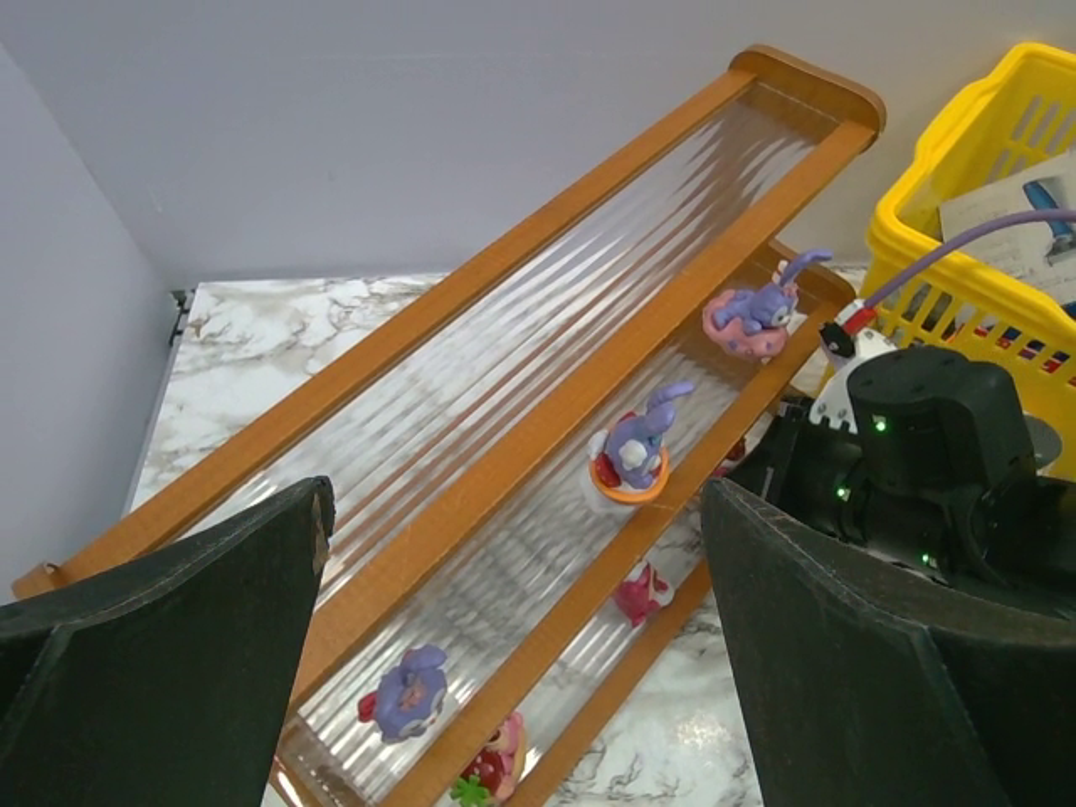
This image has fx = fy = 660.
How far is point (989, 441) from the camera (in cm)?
30.5
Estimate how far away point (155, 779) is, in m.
0.083
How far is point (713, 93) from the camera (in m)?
0.417
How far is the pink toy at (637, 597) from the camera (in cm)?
49.2
